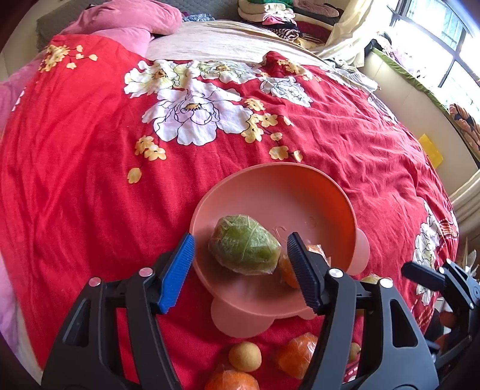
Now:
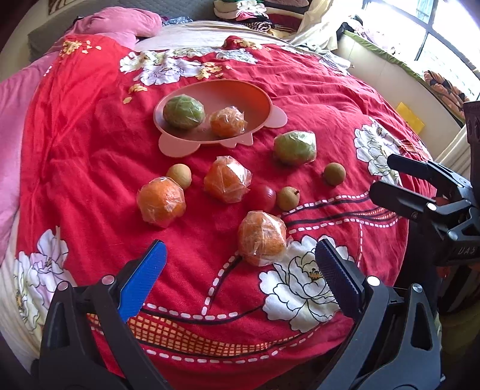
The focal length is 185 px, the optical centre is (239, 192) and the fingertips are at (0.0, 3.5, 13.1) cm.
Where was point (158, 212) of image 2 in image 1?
out of view
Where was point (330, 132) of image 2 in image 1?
[398, 254]
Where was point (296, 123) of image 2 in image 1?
[373, 249]
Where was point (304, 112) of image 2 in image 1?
[380, 223]
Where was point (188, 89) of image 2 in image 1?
[240, 179]
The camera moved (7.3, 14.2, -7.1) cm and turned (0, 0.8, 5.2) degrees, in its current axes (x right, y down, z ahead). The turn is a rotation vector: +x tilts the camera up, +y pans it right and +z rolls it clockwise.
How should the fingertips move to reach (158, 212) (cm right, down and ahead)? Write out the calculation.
Same point in image 1: out of view, so can't triangulate
Depth by eye: about 12.8 cm
Right of the camera: about -6.0 cm
Down from the camera: about 1.5 cm
Offset = (right, down, depth) - fingertips = (-6.0, 1.5, 12.8) - (0.0, 3.5, 13.1) = (-6.0, -2.0, -0.3) cm
Between the fingers? no
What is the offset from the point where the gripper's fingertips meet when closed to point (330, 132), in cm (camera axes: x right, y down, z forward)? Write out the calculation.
Same point in image 1: (398, 254)
Lens distortion: too large to triangulate
Depth by eye: about 23.0 cm
Right of the camera: about 12.8 cm
Down from the camera: about -8.4 cm
Offset = (right, down, depth) - fingertips = (12.8, -8.4, 23.0) - (0.0, 3.5, 13.1) = (12.8, -11.9, 9.9) cm
Between the fingers? no
